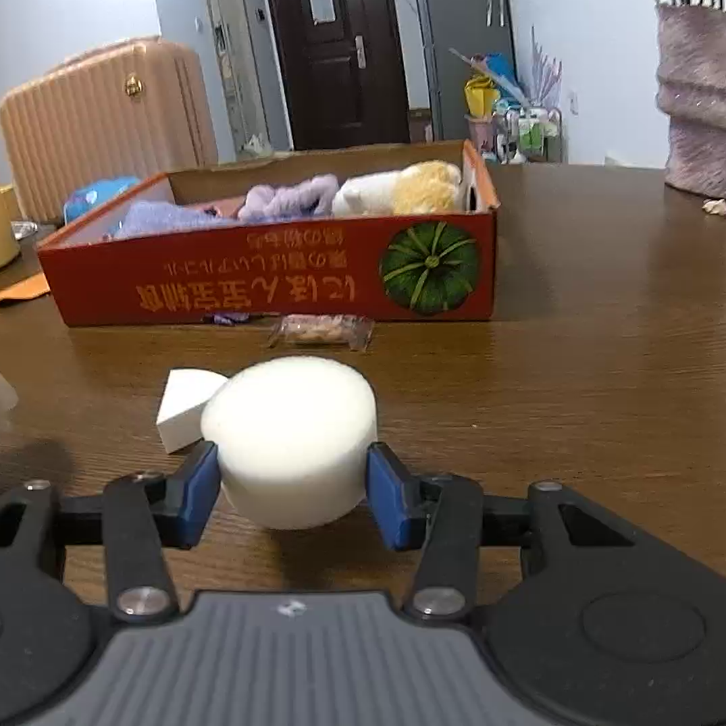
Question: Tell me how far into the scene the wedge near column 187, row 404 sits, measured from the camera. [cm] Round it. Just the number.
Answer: 23

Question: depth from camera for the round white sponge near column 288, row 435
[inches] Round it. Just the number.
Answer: 5

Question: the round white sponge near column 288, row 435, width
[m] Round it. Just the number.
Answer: 0.05

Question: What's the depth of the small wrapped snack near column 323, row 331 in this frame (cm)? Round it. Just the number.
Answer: 29

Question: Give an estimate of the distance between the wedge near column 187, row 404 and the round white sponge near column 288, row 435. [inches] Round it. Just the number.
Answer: 4

